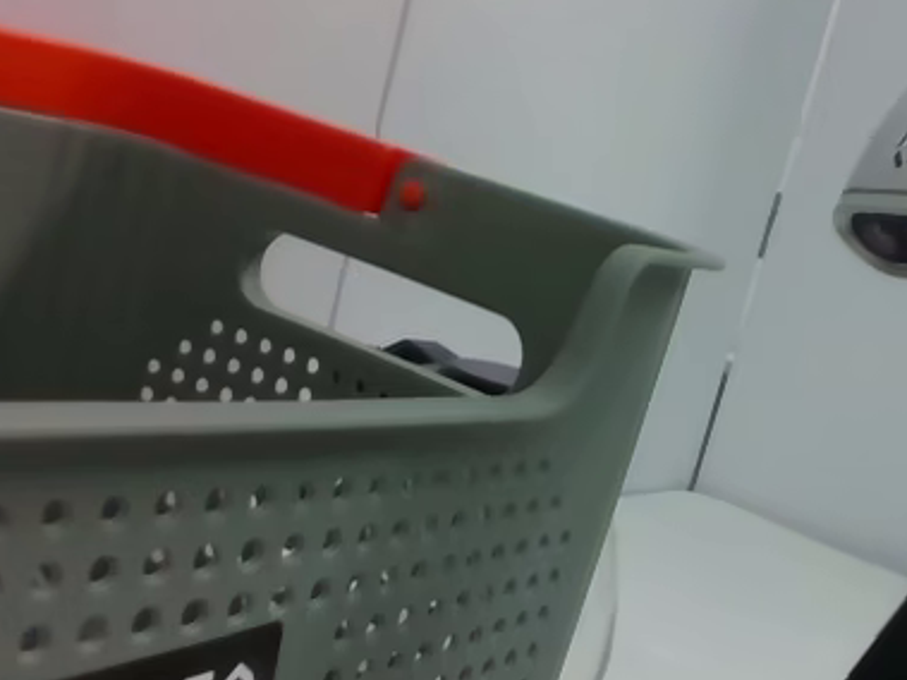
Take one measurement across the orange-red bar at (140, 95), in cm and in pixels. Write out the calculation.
Real span ≈ 2.2 cm
Opposite edges: (131, 132), (148, 68)
Span in pixels = √((148 − 131)² + (132 − 68)²) = 66 px
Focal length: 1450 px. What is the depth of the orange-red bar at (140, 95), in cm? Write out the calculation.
Depth = focal length × real span / span in pixels = 1450 × 2.2 / 66 = 48.3 cm
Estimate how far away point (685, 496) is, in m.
0.97
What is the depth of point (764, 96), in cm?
89.7
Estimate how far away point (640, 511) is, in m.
0.90
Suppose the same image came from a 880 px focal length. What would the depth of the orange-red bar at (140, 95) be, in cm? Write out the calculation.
Depth = focal length × real span / span in pixels = 880 × 2.2 / 66 = 29.3 cm
